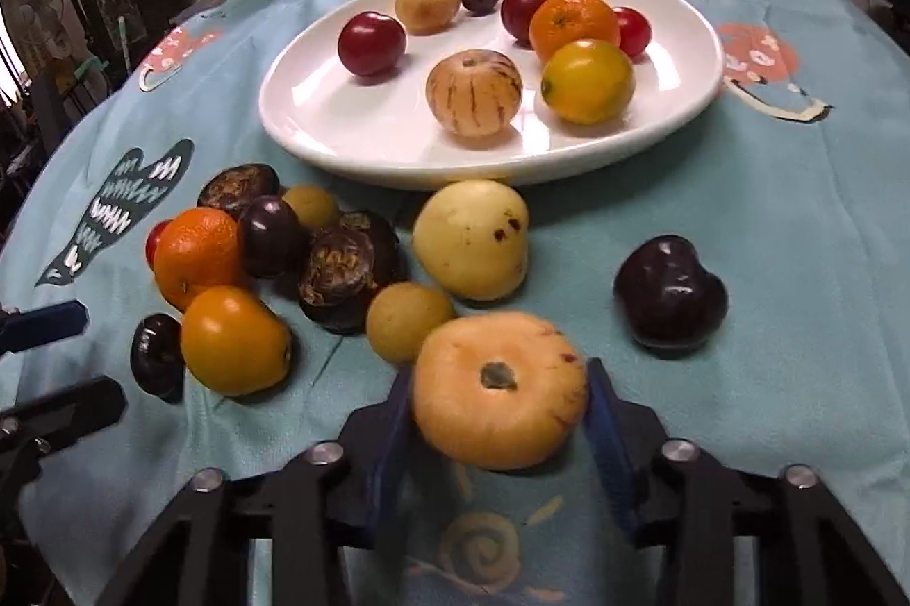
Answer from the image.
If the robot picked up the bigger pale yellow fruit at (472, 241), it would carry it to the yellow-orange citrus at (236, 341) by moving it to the left in the frame.
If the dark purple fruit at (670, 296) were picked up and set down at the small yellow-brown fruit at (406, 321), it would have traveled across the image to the left.
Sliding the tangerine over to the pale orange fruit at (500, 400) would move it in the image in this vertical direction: down.
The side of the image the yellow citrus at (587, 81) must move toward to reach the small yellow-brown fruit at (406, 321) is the left.
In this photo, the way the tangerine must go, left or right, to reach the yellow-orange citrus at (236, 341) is left.
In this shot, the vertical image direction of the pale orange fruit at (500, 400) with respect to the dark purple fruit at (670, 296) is down.
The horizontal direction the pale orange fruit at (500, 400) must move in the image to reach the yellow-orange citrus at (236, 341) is left.
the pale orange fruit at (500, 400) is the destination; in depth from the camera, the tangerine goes closer
